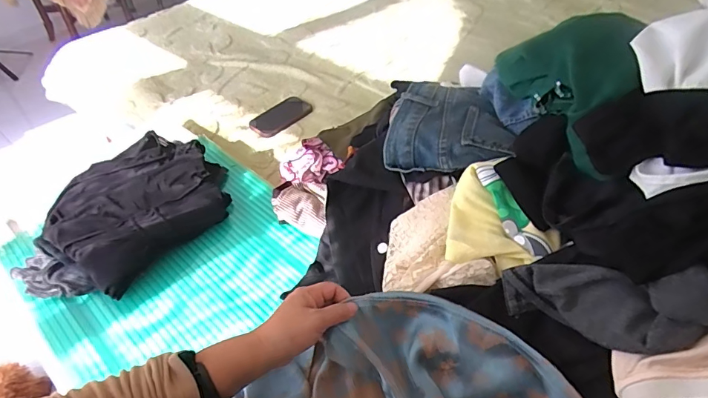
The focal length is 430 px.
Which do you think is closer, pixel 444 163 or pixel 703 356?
pixel 703 356

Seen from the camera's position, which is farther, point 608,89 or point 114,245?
point 114,245

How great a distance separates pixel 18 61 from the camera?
1.65 metres

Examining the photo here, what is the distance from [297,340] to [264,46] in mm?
974

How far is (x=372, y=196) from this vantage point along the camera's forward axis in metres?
0.66

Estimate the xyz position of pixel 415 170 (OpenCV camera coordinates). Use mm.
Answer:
(86, -40, 619)

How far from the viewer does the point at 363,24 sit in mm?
1303

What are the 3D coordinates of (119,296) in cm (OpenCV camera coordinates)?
(-33.9, 14.1, 59.3)

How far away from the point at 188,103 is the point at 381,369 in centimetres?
79.0

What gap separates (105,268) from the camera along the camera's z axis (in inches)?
22.52

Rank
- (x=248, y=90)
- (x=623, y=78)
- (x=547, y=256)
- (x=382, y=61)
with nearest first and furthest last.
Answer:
1. (x=623, y=78)
2. (x=547, y=256)
3. (x=248, y=90)
4. (x=382, y=61)

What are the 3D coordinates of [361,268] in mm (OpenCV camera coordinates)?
(9, 102, 619)

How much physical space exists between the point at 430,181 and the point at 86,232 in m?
0.50

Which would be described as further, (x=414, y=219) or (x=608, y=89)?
(x=414, y=219)

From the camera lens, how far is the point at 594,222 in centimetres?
47.8

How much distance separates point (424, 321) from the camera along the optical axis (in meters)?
0.50

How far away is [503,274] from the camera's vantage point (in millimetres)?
507

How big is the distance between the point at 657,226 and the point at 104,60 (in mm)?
1247

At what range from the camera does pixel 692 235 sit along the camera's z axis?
0.39 m

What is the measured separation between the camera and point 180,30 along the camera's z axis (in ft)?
3.91

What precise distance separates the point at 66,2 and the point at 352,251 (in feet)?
5.34

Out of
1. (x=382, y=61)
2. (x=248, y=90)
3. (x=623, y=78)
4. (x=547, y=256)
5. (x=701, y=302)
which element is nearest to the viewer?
(x=701, y=302)

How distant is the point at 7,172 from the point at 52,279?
4.047 feet
